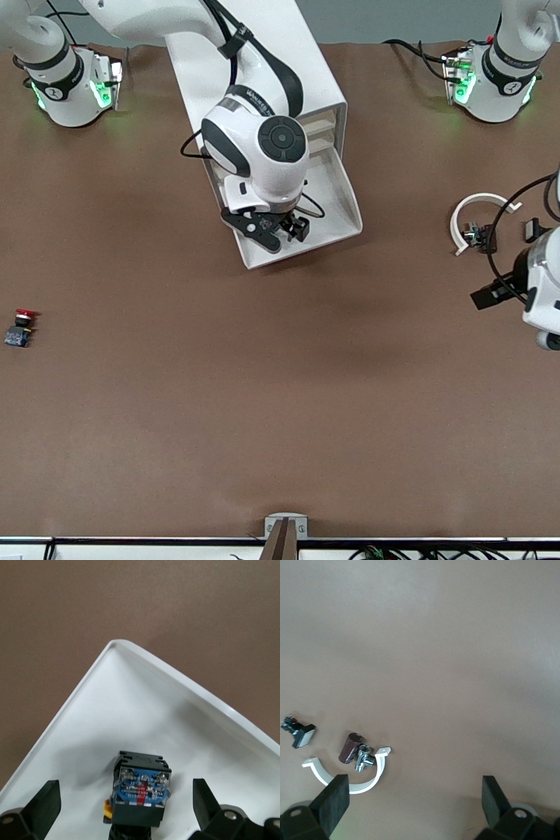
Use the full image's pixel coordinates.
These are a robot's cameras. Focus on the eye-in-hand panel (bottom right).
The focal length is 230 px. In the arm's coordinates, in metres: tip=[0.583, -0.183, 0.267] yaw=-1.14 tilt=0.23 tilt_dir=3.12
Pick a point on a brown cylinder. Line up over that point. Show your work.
Brown cylinder: at (350, 746)
Going straight down, the gripper lands at: (438, 693)
Offset right in the image ≈ -0.177 m
Offset up in the image ≈ -0.107 m
Image right, in the arm's axes = (cos(yaw), sin(yaw)) = (cos(-1.14), sin(-1.14)) = (0.418, -0.909)
Image up, in the arm's axes = (-sin(yaw), cos(yaw)) = (0.909, 0.418)
Move = offset right · image right + offset up · image up = -0.177 · (0.418, -0.909) + (-0.107) · (0.909, 0.418) = (-0.171, 0.116) m
Target = tip + move = (0.583, -0.183) + (-0.171, 0.116) = (0.412, -0.067) m
Distance to move = √((-0.171)² + 0.116²) = 0.207 m
Lined up already (within 0.02 m)? 0.207 ≥ 0.02, so no
